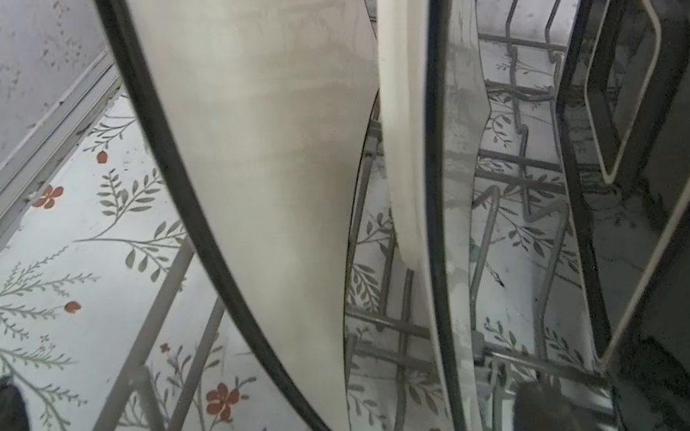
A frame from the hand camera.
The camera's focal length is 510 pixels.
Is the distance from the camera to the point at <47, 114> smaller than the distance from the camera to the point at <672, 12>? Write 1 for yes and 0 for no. 0
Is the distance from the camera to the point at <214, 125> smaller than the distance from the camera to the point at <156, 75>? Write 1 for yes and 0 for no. 0
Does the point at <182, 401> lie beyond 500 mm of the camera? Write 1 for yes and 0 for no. 0
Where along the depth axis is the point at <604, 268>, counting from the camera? about 205 mm
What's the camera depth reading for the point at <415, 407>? about 221 mm
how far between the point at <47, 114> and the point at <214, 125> about 333 mm
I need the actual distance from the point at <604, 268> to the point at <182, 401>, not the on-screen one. about 166 mm
